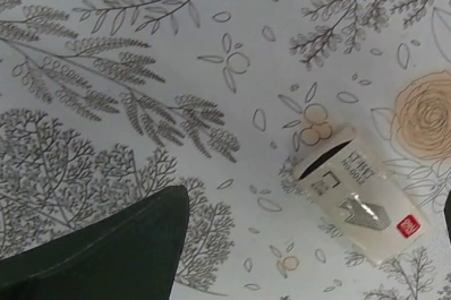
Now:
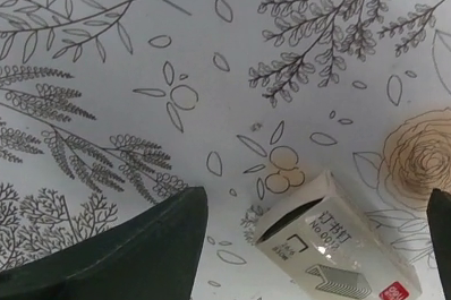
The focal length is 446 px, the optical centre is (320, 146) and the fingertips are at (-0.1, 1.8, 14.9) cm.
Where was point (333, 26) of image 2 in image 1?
[356, 4]
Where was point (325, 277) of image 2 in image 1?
[353, 211]
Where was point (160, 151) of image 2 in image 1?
[216, 109]
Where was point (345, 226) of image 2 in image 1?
[369, 164]
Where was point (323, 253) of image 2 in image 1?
[351, 188]
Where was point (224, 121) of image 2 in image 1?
[269, 83]
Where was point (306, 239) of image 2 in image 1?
[338, 175]
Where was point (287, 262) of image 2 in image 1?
[322, 197]
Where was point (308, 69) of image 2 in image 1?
[336, 39]
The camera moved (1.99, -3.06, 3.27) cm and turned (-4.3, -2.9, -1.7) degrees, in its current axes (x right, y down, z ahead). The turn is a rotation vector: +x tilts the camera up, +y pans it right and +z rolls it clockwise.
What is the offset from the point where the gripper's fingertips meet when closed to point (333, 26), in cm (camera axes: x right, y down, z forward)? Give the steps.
Match in image 1: (356, 4)
Lens distortion: small
With the camera's turn undone = (356, 4) rotated by (4.3, 2.9, 1.7) degrees = (385, -33)
Parallax in y = -33 - 26 = -59 px
Pixels from centre = -33 - 146 = -179 px
Depth = (focal length × move down - pixels from centre × move ahead) / parallax = (446 × (-3.06) - (-179) × 3.27) / (-59) = (-1364.76 - (-585.33)) / (-59) = -779.43 / (-59) = 13.2 cm
Right of the camera = (x - centre x) × depth / focal length = (333 - 320) × 13.2 / 446 = 0.4 cm
Down from the camera = (y - centre y) × depth / focal length = (26 - 146) × 13.2 / 446 = -3.6 cm
From the fingertips = (right, down, depth) - fingertips = (0.4, -3.6, 13.2) - (-0.1, 1.8, 14.9) = (0.5, -5.4, -1.7) cm
Between the fingers? no
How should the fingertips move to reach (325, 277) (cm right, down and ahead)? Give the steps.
Match in image 1: (353, 211)
Lens distortion: small
With the camera's turn undone = (353, 211) rotated by (4.3, 2.9, 1.7) degrees = (374, 179)
Parallax in y = 179 - 277 = -98 px
Pixels from centre = 179 - 146 = 33 px
Depth = (focal length × move down - pixels from centre × move ahead) / parallax = (446 × (-3.06) - 33 × 3.27) / (-98) = (-1364.76 - 107.91) / (-98) = -1472.67 / (-98) = 15.0 cm
Right of the camera = (x - centre x) × depth / focal length = (325 - 320) × 15.0 / 446 = 0.2 cm
Down from the camera = (y - centre y) × depth / focal length = (277 - 146) × 15.0 / 446 = 4.4 cm
From the fingertips = (right, down, depth) - fingertips = (0.2, 4.4, 15.0) - (-0.1, 1.8, 14.9) = (0.3, 2.6, 0.1) cm
Between the fingers? maybe
